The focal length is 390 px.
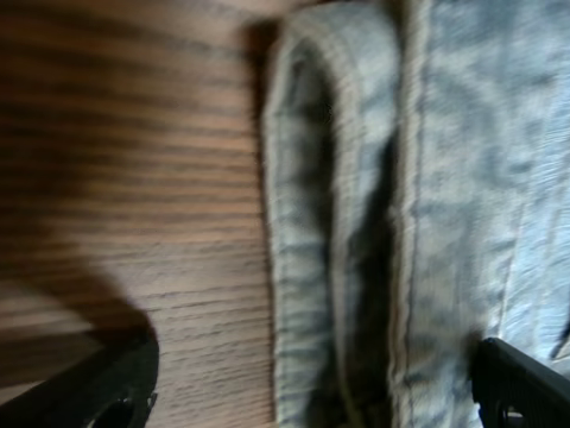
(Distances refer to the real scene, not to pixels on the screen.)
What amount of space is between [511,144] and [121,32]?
0.09m

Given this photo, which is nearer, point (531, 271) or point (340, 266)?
point (340, 266)

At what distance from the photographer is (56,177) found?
0.250 ft

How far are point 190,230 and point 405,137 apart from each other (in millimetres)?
52

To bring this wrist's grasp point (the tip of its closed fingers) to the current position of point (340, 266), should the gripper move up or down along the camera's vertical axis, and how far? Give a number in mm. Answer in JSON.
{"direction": "up", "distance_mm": 22}

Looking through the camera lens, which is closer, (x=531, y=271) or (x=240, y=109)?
(x=240, y=109)

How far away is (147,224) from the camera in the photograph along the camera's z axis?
87mm

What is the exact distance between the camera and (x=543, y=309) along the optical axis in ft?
0.41

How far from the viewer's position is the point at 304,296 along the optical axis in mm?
97

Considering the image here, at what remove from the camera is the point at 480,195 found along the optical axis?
0.288 ft

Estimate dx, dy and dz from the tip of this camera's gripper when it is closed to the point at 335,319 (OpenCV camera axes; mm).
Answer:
(6, -7, 3)

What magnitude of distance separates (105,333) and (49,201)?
1.33 inches

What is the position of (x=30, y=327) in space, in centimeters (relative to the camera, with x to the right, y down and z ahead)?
(-5.4, 2.4, 8.6)

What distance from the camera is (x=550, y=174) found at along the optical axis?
0.10 meters

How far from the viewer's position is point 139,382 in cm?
9.0

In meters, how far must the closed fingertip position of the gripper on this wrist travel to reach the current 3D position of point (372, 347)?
0.02

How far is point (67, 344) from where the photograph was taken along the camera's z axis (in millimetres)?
91

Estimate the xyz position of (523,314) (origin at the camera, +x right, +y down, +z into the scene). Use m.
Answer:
(0.078, 0.033, 0.119)

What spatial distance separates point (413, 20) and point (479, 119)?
2.7 cm

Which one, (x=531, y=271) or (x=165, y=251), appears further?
(x=531, y=271)

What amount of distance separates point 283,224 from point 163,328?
0.134 ft

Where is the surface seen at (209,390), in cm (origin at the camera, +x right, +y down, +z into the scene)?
(-2.1, 5.1, 11.3)

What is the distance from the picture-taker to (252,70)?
3.19 inches

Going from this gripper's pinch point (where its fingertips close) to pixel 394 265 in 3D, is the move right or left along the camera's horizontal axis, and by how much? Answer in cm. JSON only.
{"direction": "right", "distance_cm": 1.8}

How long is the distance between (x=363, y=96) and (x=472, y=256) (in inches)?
1.97
